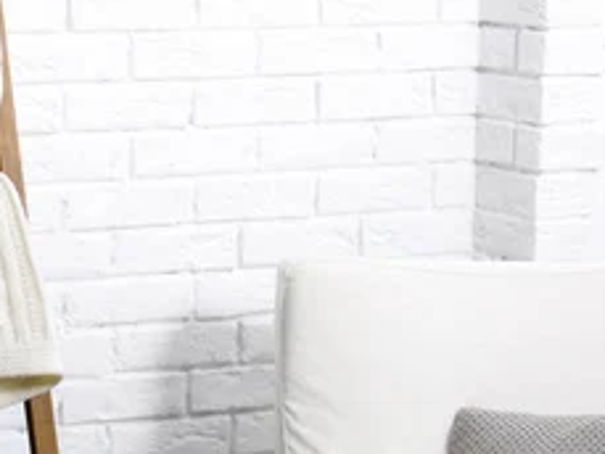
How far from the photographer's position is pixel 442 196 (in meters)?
3.79

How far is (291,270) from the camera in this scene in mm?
3289

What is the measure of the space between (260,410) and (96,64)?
615 mm

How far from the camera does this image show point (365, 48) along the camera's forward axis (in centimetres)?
369

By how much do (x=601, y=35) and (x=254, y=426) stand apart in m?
0.81

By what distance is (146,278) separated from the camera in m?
3.54

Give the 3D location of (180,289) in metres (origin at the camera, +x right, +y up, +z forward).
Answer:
(-0.18, -0.09, 3.57)

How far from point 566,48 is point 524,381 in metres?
0.62

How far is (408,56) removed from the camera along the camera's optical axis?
3728 millimetres

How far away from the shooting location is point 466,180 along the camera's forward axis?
3815mm

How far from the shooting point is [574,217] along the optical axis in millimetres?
3726

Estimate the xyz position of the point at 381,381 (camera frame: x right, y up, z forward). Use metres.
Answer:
(0.11, -0.21, 3.26)

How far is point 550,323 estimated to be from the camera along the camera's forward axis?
3.32 m

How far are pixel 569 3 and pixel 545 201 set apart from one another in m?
0.31

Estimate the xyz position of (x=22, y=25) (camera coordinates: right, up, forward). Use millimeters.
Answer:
(-405, 293, 3381)

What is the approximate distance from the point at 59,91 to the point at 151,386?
48 centimetres

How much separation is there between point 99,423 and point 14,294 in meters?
0.44

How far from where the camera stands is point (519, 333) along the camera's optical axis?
3.31 meters
